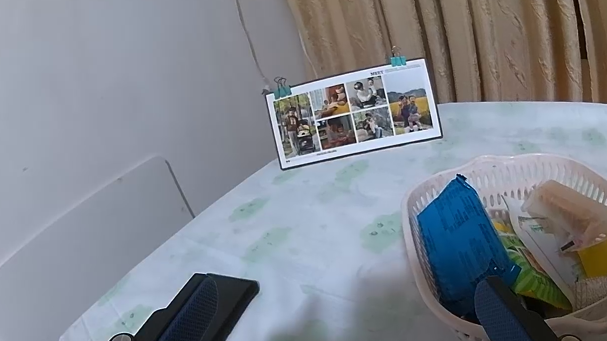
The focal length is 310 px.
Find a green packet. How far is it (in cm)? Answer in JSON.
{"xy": [537, 277], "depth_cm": 15.0}
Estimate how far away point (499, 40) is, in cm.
80.4
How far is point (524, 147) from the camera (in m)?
0.394
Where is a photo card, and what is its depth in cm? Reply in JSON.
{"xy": [354, 112], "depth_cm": 50.8}
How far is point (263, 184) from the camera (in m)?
0.501
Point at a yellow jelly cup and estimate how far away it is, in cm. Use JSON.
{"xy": [602, 253], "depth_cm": 13.3}
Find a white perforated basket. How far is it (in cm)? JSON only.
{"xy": [592, 176], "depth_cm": 18.2}
